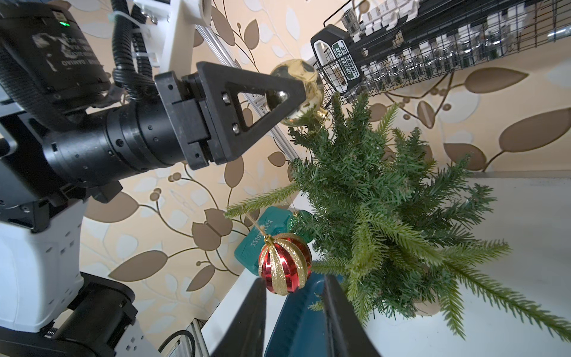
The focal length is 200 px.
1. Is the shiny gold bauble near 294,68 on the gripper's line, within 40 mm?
No.
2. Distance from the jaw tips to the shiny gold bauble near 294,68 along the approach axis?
Roughly 139 mm.
